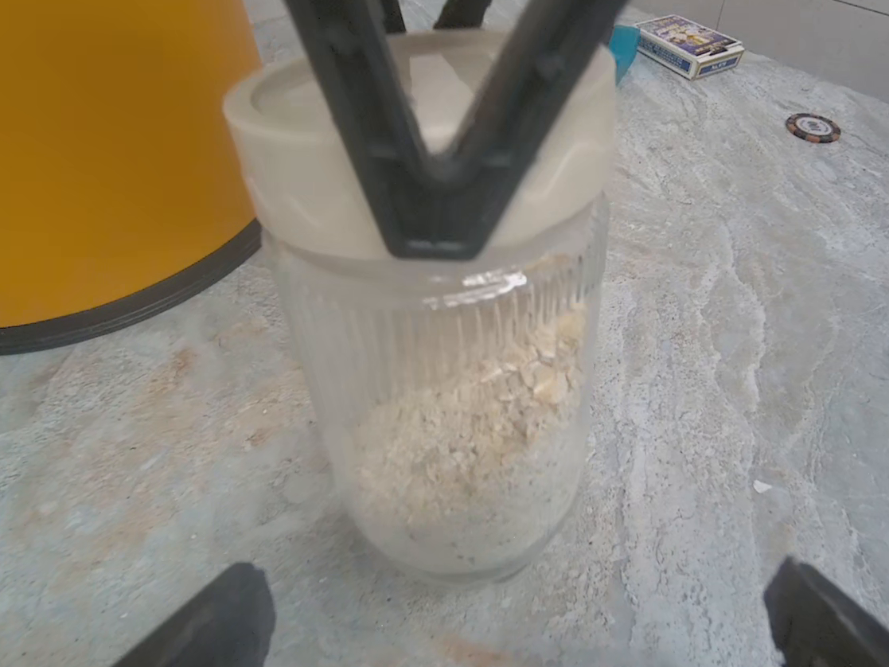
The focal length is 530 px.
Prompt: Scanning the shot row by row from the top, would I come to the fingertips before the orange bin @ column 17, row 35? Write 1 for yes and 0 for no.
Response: 0.

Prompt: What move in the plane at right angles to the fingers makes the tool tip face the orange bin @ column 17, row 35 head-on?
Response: Left 7.2 in; up 2.9 in.

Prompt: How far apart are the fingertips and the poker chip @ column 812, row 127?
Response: 16.8 in.

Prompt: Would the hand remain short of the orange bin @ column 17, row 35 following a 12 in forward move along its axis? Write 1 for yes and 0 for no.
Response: 0

